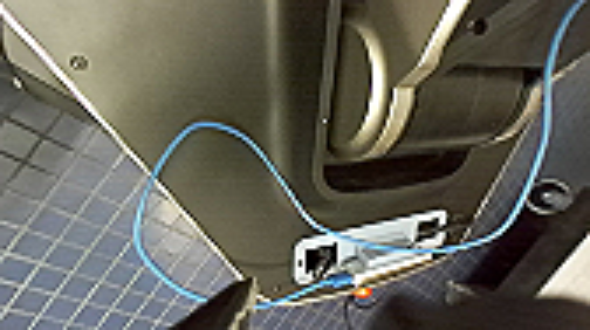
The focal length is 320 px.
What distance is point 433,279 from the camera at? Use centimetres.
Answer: Close to 112.4 cm.
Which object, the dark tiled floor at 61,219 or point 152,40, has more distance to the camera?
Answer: That would be the dark tiled floor at 61,219.
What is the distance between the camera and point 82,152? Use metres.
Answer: 0.506 m.
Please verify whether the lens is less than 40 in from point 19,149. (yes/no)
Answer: yes
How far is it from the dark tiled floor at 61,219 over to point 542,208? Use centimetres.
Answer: Roughly 142.6 cm.
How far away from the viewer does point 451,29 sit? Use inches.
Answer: 7.2 in or so.
